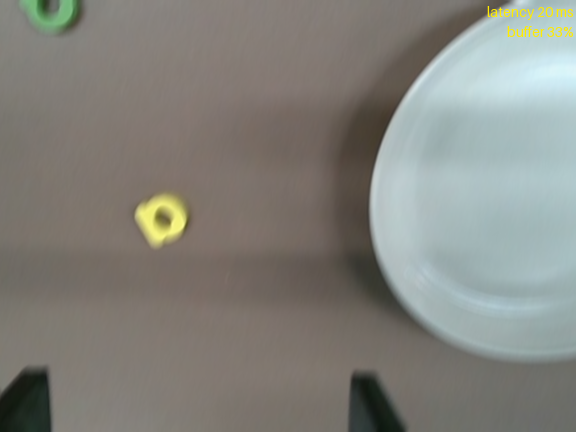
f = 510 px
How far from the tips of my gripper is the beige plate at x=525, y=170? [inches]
8.4
